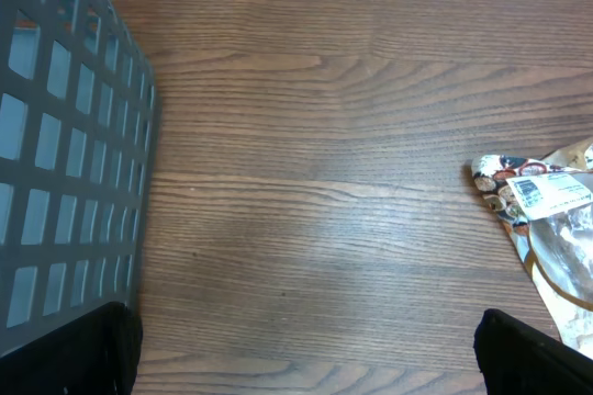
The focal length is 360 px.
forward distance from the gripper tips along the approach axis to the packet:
22.0 centimeters
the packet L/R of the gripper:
right
